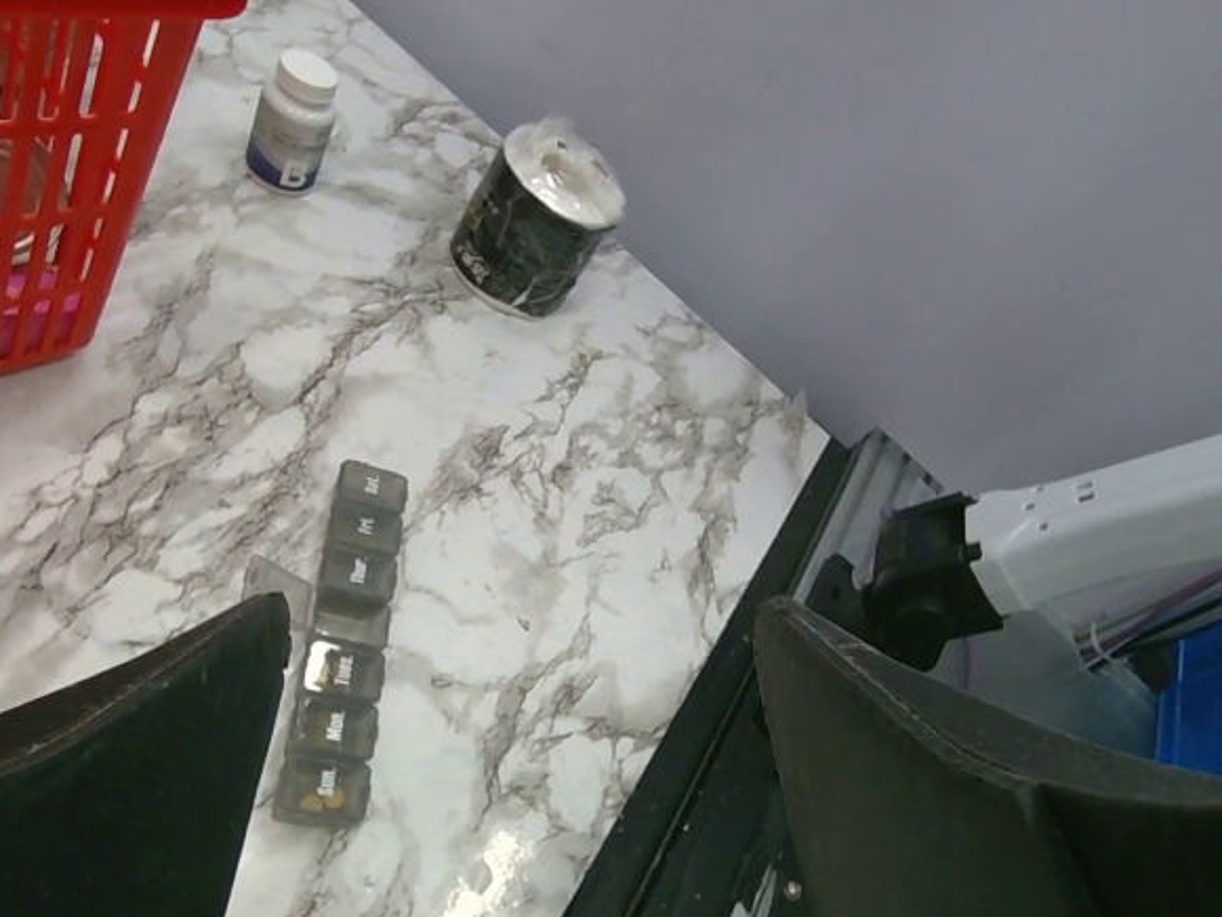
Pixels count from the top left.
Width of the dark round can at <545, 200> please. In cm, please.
9.4 cm
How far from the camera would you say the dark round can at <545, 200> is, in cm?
57.0 cm
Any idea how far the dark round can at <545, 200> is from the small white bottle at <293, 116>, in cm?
17.8 cm
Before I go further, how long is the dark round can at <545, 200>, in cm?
13.4 cm
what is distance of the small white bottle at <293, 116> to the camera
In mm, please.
549 mm
